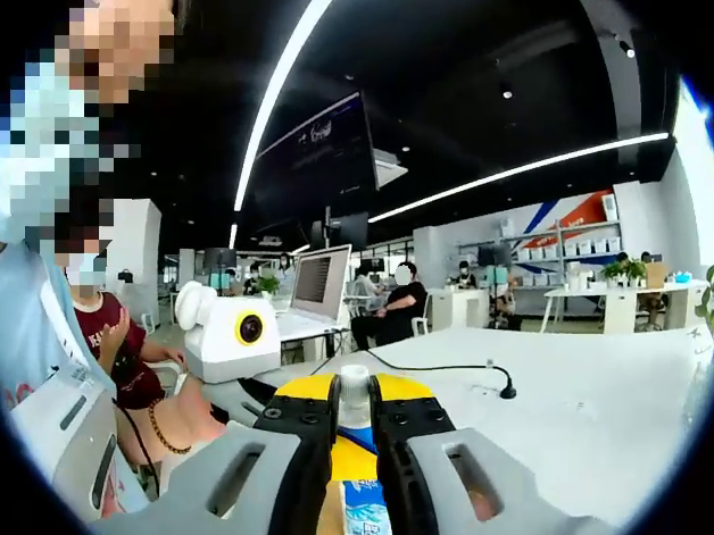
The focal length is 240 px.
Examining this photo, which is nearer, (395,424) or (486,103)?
(395,424)

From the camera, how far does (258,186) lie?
0.943 meters

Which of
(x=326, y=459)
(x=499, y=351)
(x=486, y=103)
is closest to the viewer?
(x=326, y=459)

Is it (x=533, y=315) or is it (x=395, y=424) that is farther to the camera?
(x=533, y=315)

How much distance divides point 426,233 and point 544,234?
115.44 inches

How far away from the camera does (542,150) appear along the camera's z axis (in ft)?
8.525

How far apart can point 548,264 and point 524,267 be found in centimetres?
55.0

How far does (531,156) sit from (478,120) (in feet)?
4.561

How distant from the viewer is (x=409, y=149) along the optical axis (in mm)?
3152

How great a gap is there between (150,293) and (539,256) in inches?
291.23

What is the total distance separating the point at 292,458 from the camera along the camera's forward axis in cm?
4.6

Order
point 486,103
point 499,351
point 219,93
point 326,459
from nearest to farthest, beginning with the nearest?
point 326,459 < point 499,351 < point 219,93 < point 486,103

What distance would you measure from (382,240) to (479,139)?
3.739 metres

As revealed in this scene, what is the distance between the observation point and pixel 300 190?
78.3 centimetres

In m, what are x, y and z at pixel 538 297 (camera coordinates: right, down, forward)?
(3.548, 0.581, 3.715)

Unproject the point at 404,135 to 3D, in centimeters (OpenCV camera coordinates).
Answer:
(63.3, -176.5, 283.9)

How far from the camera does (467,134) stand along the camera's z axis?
2.669 m

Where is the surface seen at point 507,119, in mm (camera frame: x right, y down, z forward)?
(1925, -1886, 2194)

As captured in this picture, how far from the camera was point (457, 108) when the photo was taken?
2.203 meters

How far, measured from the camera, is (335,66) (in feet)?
5.694

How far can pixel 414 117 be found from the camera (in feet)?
8.102

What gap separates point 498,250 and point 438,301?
4.547 feet

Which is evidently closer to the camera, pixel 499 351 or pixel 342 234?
pixel 499 351
